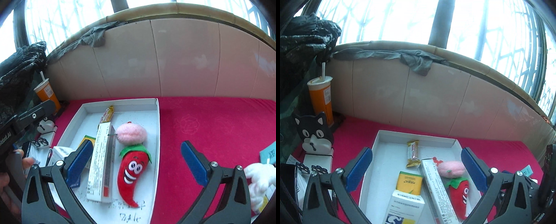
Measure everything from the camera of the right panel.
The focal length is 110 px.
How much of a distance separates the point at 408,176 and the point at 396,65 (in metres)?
0.301

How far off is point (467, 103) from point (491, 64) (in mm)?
404

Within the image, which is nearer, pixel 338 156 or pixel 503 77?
pixel 338 156

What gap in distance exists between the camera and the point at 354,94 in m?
0.331

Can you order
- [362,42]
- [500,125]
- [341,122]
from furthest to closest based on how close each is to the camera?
[500,125] > [341,122] > [362,42]

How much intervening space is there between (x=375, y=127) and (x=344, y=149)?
140mm

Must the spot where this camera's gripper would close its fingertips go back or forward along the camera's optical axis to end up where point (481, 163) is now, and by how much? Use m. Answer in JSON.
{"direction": "back", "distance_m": 0.059}

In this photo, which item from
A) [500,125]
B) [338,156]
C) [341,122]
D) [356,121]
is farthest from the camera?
[500,125]

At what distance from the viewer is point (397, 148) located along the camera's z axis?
302 millimetres

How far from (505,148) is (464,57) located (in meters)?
0.480

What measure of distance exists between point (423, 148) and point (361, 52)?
1.213ft

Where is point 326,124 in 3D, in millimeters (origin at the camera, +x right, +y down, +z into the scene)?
(-211, 17, 181)

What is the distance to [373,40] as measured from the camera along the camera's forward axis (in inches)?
10.33

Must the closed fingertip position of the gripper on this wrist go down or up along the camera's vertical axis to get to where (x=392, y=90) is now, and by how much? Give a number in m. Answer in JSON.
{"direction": "up", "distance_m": 0.120}

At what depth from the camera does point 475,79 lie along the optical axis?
305mm

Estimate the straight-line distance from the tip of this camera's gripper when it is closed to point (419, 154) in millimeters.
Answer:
187

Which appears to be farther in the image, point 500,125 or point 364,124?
point 500,125

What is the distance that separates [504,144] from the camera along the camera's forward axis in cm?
41.6

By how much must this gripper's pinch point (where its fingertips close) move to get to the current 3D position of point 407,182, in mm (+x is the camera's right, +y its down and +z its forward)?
(-18, 102, 59)

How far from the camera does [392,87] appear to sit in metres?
0.324

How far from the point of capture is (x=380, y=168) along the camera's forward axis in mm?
232

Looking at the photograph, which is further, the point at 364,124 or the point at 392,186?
the point at 364,124

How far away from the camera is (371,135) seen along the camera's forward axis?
32.2cm

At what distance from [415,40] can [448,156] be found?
52.4 centimetres

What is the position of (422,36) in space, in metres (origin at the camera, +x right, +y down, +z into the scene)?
(0.030, -0.391, 0.409)

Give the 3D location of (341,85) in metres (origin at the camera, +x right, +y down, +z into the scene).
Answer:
(-0.279, -0.118, 0.311)

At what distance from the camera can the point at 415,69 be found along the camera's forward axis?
0.915ft
